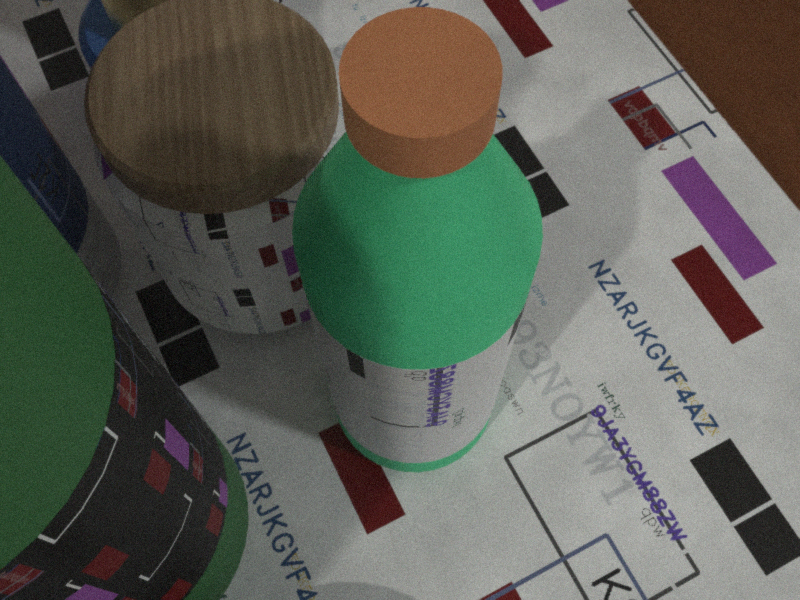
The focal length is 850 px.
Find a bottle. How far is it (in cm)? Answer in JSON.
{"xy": [417, 240], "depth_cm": 17.6}
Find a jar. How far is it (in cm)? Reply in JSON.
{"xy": [217, 149], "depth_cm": 24.8}
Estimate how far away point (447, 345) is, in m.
0.198
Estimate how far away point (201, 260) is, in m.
0.276
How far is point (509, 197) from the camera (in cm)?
18.5
